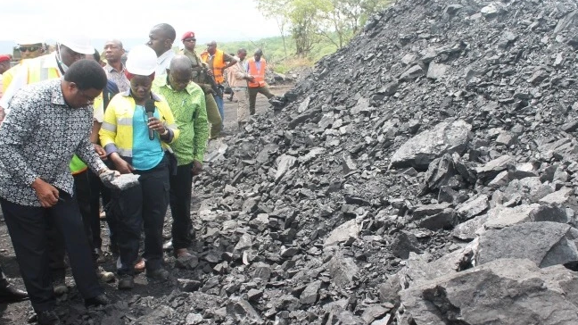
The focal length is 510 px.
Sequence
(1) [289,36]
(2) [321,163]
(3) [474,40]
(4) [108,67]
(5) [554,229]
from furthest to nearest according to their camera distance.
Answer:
(1) [289,36]
(3) [474,40]
(2) [321,163]
(4) [108,67]
(5) [554,229]

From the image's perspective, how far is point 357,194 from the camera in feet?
18.5

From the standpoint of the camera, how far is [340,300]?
12.1 feet

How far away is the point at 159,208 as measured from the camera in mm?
5092

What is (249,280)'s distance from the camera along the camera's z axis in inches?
183

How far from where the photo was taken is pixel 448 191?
4907 millimetres

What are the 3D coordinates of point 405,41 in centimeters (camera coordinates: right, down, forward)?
(229, -238, 1006)

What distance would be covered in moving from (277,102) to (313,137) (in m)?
2.96

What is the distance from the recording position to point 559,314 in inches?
96.4

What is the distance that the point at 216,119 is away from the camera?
703 centimetres

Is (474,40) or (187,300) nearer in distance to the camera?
(187,300)

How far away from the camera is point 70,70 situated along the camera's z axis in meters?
3.90

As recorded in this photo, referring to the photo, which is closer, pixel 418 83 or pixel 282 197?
pixel 282 197

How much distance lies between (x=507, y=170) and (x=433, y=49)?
4.54m

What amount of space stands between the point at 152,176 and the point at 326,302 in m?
2.15

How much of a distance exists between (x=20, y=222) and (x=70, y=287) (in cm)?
112

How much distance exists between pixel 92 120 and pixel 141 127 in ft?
1.78

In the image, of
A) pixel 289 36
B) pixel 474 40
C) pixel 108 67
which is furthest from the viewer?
pixel 289 36

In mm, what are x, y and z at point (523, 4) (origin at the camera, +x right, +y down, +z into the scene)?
(4195, -2821, 9069)

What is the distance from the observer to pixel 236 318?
380 centimetres

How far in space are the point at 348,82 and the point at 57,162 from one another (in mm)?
6622

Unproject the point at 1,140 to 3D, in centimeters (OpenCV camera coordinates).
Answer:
(-210, -16, 387)

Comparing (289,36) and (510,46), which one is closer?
(510,46)
